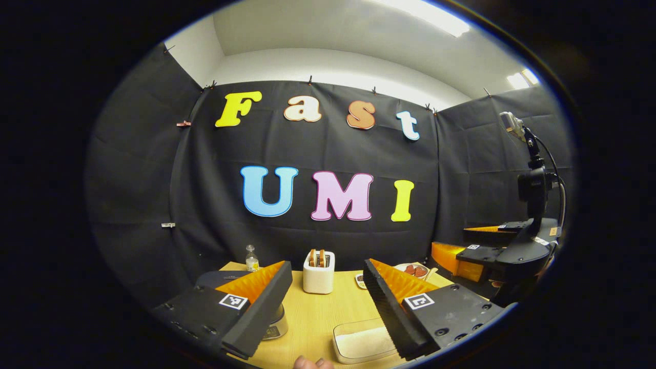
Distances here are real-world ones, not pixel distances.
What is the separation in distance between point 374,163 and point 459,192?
0.646m

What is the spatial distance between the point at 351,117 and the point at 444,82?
61.49 inches

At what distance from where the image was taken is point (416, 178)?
40.36 inches

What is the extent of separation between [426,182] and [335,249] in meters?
0.800

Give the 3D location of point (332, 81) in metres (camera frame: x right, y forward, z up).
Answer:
(0.004, 1.024, 0.927)

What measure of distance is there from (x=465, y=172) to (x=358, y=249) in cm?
91.7

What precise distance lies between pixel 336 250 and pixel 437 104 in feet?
5.443

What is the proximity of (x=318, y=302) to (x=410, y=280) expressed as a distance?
62.6 cm

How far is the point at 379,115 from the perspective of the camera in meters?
1.010

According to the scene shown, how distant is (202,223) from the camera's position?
30.68 inches

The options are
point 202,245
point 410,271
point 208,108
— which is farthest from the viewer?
point 208,108

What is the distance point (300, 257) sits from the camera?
34.45 inches

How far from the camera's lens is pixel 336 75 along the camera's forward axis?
1035mm

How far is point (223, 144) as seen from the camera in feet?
2.798

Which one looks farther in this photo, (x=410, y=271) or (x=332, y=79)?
(x=332, y=79)

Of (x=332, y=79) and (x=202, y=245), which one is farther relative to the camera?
(x=332, y=79)

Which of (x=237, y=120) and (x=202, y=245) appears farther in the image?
(x=237, y=120)

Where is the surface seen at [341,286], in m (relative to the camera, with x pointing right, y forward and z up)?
(0.043, 0.649, -0.523)

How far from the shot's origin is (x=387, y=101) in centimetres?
102.5

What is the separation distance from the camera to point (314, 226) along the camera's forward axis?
0.903 meters

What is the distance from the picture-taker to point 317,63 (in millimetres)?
1030

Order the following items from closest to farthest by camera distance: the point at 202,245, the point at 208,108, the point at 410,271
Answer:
the point at 410,271, the point at 202,245, the point at 208,108

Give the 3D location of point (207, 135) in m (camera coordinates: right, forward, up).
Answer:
(-0.836, 0.832, 0.405)
